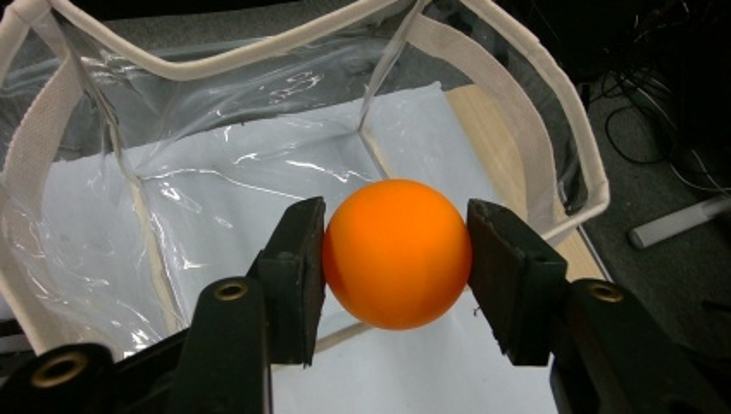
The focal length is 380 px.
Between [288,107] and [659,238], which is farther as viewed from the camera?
[659,238]

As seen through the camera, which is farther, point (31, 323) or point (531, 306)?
point (31, 323)

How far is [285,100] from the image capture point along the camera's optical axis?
39.6cm

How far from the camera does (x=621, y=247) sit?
1.229m

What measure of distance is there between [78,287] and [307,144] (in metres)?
0.238

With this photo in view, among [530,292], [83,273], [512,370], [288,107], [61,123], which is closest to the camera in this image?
[530,292]

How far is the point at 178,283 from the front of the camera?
0.323 m

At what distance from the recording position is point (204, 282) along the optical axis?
1.078 ft

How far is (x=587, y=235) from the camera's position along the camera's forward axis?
3.998ft

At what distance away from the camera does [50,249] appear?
12.24 inches

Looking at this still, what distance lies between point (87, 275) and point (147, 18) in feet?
3.743

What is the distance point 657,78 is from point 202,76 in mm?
1958

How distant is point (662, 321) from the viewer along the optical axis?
1155 mm

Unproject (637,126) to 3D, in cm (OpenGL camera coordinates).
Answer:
(106.6, 31.2, -145.6)

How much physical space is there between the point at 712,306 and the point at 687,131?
678mm

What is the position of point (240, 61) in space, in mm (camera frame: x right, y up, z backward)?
(-61, 71, -182)

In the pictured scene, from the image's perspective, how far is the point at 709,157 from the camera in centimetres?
145.3
